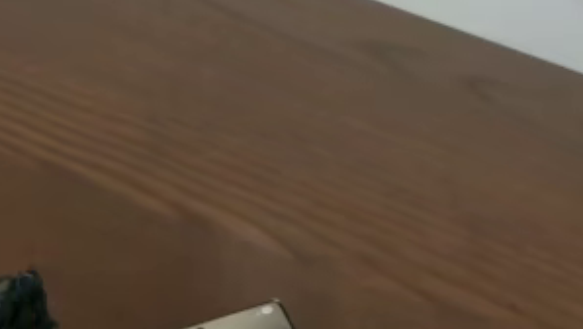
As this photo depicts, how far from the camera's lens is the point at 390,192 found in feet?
1.261

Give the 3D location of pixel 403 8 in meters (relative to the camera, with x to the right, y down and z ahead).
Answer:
(0.109, -0.150, 0.595)

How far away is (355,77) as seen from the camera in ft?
1.570

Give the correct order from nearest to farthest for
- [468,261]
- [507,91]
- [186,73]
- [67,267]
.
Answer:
1. [67,267]
2. [468,261]
3. [186,73]
4. [507,91]

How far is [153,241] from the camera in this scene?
1.036 feet

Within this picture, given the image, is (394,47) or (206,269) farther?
(394,47)

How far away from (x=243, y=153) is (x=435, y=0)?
300mm

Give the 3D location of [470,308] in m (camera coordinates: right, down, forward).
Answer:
(0.093, 0.074, 0.330)

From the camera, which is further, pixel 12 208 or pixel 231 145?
pixel 231 145

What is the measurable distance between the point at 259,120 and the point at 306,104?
0.137ft

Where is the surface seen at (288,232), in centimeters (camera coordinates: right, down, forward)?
(-0.1, 3.5, 34.2)

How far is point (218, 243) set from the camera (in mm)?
324

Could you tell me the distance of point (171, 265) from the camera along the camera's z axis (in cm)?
30.8

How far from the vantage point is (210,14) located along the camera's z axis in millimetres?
495

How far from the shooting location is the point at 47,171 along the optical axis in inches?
13.14

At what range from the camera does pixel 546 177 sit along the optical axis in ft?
1.438

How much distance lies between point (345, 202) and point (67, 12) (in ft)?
0.786

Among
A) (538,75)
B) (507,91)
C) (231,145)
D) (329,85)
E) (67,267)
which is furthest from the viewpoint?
(538,75)

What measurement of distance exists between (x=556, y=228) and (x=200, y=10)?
306mm

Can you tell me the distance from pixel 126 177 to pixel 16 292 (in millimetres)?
255

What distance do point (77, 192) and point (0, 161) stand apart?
0.137 feet

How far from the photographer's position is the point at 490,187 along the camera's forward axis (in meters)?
0.412

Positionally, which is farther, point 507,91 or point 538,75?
point 538,75
